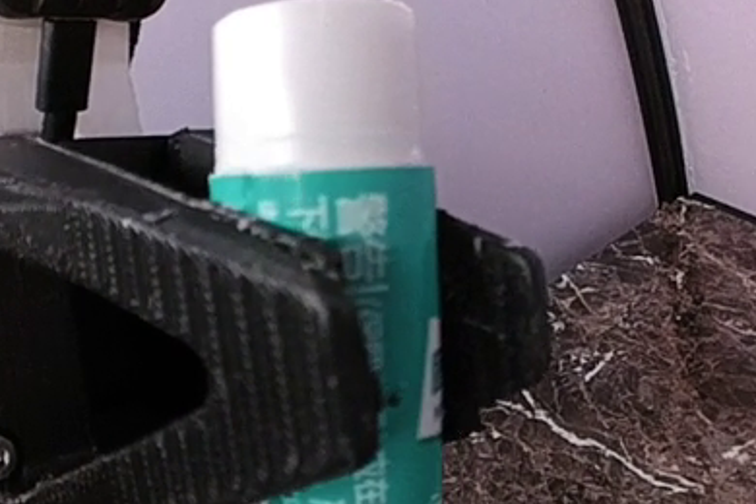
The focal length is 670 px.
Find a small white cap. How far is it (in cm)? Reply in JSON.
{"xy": [315, 74], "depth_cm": 5.9}
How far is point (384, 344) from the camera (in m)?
0.063
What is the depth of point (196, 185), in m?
0.115
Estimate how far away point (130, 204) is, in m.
0.064
